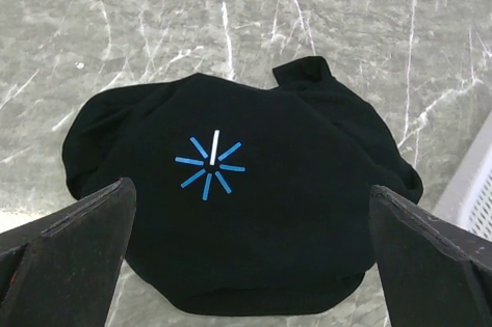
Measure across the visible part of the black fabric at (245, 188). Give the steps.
Physical size ≈ 19.7 cm
Edges: (229, 82), (264, 313)
Size in the image = √((264 − 229)² + (313 − 82)²) = 234 px
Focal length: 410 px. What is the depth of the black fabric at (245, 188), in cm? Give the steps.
Depth = focal length × physical size ÷ size in the image = 410 × 19.7 ÷ 234 = 34.5 cm
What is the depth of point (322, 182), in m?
0.331
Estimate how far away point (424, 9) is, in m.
0.598
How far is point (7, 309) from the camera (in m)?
0.078
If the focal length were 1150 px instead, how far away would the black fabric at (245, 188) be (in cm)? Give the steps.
Depth = focal length × physical size ÷ size in the image = 1150 × 19.7 ÷ 234 = 96.8 cm
